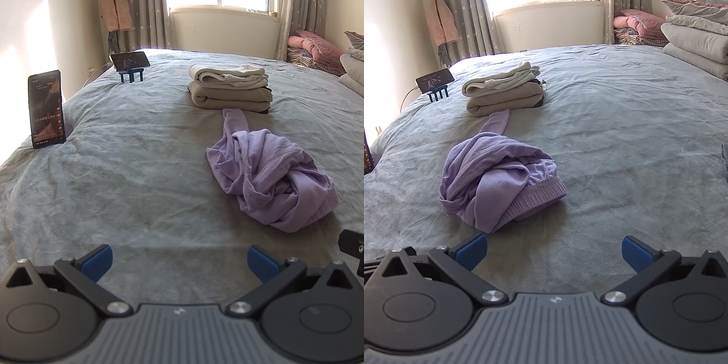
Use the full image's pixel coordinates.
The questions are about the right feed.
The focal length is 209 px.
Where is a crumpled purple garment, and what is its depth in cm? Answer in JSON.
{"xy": [497, 179], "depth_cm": 22.1}
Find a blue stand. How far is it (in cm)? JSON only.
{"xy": [437, 89], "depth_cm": 66.6}
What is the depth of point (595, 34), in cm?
202.4
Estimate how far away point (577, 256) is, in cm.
19.6
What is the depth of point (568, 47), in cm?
125.5
